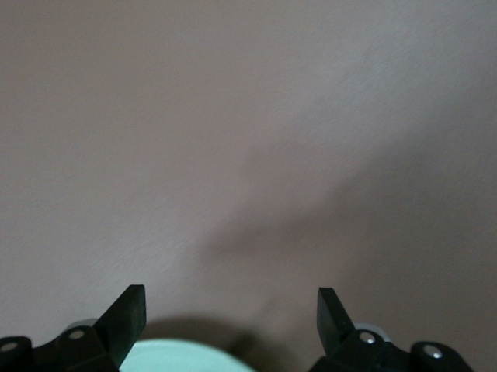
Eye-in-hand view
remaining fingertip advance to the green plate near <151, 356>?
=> 1.9 in
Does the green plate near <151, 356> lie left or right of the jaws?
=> Left
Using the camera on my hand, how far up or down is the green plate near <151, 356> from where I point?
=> Down by 2.5 in
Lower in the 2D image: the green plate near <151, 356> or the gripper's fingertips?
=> The green plate near <151, 356>
